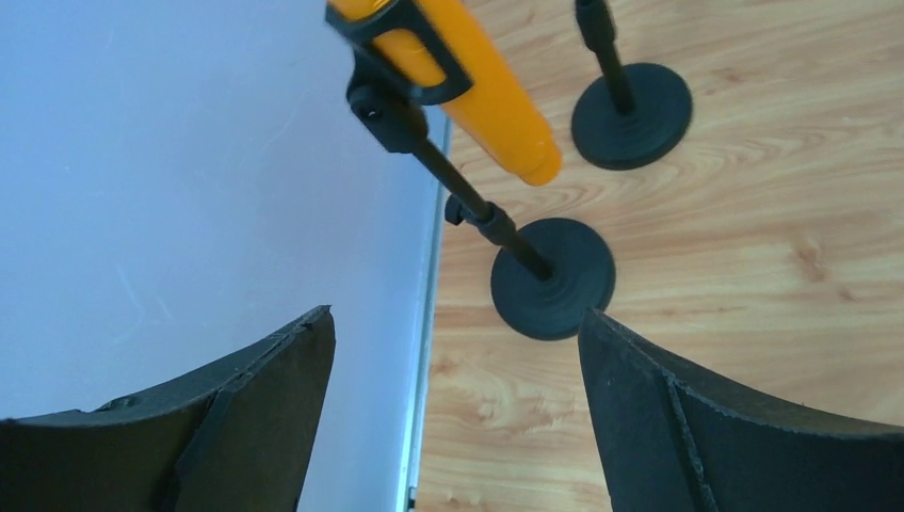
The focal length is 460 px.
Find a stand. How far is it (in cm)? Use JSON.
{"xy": [632, 114], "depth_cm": 41.8}
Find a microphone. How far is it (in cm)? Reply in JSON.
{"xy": [494, 112], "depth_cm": 18.7}
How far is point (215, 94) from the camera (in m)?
0.347
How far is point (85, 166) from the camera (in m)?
0.270
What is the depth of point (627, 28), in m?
0.472
